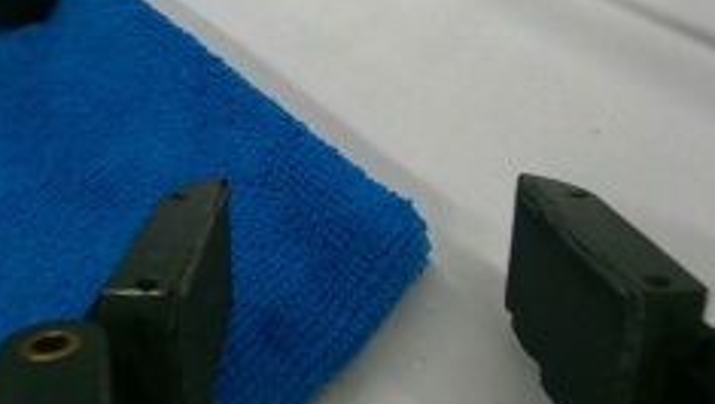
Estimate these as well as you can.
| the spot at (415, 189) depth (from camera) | 14 cm |
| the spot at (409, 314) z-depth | 13 cm |
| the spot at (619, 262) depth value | 8 cm |
